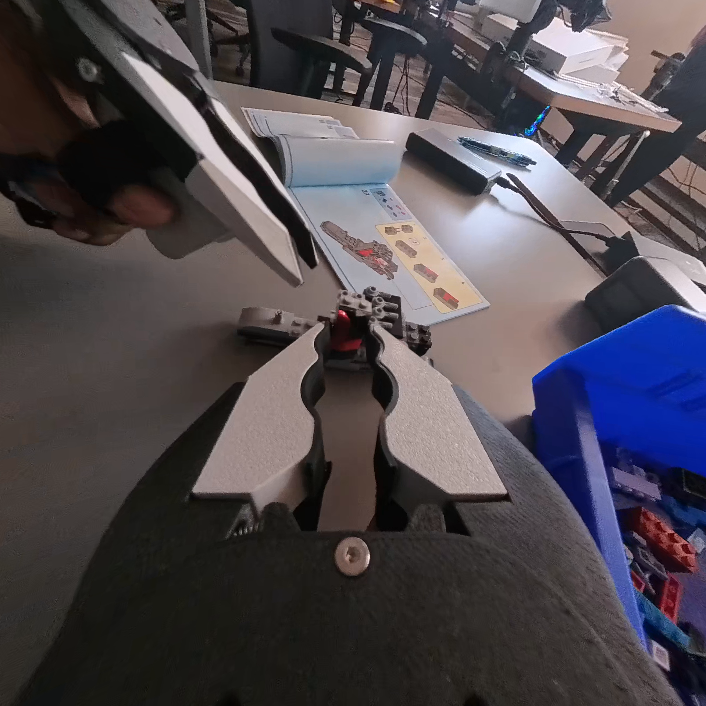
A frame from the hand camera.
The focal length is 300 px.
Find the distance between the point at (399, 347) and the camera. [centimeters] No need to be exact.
Approx. 11 cm.
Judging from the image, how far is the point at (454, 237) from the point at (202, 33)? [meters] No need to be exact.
Approx. 1.57 m.
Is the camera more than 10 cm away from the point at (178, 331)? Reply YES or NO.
YES.
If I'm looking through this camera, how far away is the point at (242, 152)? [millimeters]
Approx. 164 mm.
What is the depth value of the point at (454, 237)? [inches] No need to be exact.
Approx. 13 in.
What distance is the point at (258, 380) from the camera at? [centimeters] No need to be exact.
Approx. 10 cm.
